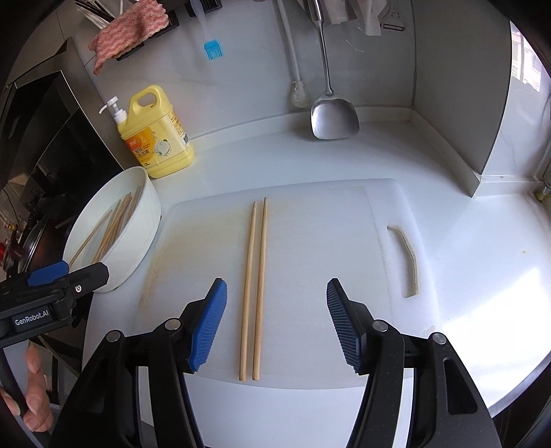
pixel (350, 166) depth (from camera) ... 33.2 centimetres
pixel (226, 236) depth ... 28.9 centimetres
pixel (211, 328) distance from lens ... 8.8 centimetres
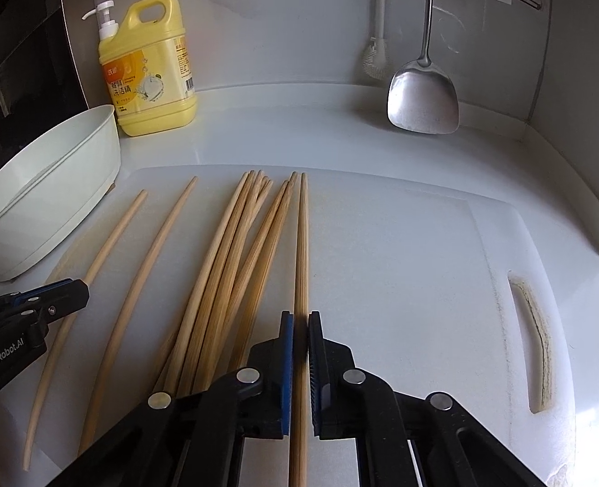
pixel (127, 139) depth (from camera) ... 37.1 centimetres
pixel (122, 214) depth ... 20.9 centimetres
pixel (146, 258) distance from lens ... 16.8 centimetres
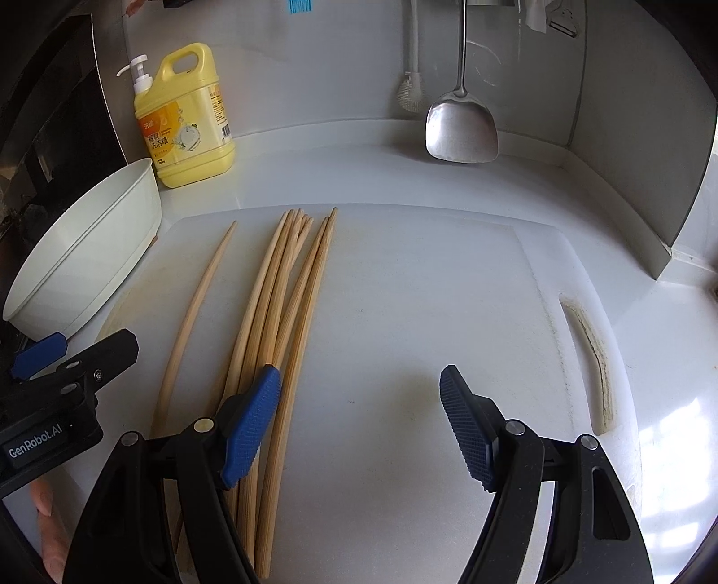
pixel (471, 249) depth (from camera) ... 18.1 centimetres
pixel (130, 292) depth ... 18.0 centimetres
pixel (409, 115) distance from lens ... 32.6 centimetres
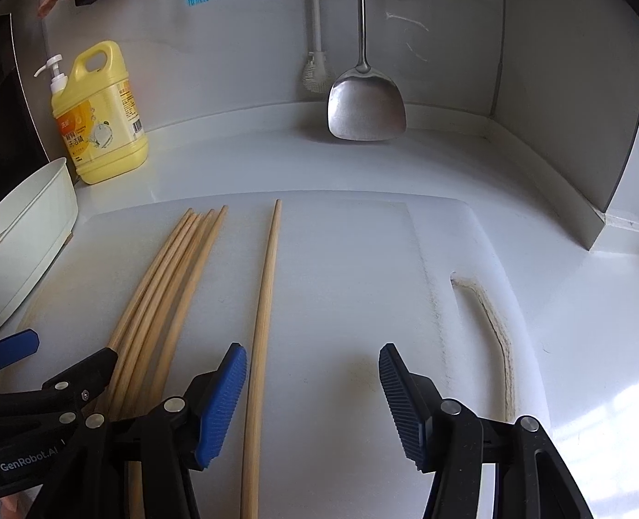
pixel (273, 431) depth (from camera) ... 10.1 centimetres
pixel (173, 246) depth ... 18.1 centimetres
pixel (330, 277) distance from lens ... 16.0 centimetres
